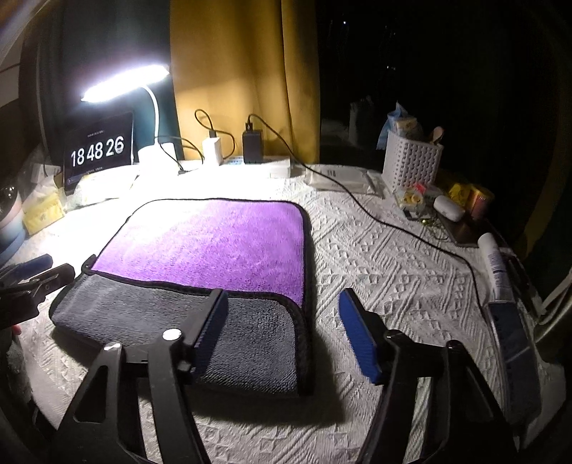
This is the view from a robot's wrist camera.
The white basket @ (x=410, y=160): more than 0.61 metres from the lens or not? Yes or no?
no

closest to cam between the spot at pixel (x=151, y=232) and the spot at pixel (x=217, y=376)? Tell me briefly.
the spot at pixel (x=217, y=376)

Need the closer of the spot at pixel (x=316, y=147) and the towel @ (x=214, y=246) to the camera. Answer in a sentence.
That's the towel @ (x=214, y=246).

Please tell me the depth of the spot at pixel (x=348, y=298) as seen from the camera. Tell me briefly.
Depth: 0.099 metres.

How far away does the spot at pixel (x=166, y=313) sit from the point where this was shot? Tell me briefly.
0.179 metres from the camera.

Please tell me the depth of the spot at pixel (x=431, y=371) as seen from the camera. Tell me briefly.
Estimated at 0.054 metres.

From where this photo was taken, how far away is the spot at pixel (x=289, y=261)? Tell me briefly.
0.247 metres or so.

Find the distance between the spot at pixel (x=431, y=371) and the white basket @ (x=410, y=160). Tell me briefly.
roughly 0.391 metres

